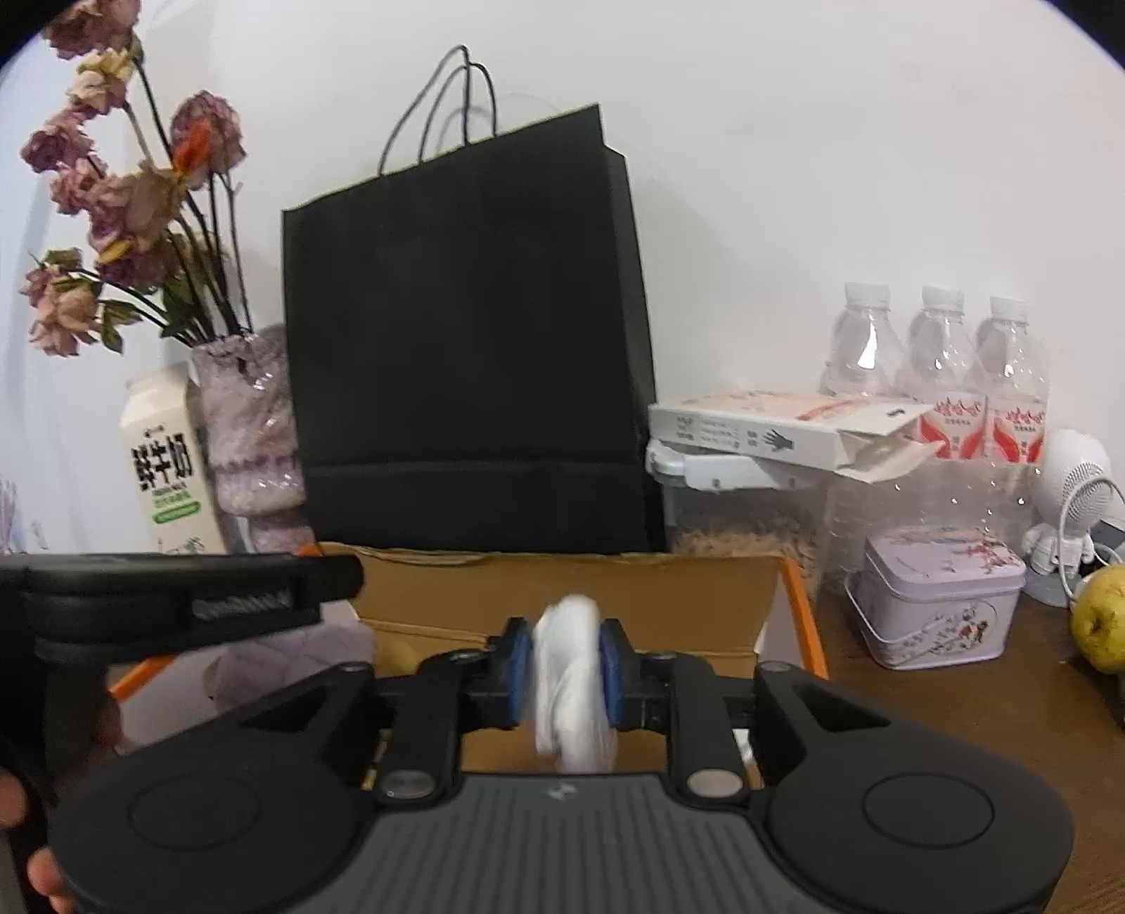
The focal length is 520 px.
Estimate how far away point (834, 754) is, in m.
0.057
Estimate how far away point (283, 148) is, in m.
0.377
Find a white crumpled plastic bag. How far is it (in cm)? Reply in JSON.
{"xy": [574, 675], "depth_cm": 10.8}
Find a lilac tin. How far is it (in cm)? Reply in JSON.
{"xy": [935, 598], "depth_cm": 23.7}
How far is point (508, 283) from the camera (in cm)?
26.9
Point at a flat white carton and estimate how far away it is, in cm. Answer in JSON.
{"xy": [781, 421], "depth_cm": 24.5}
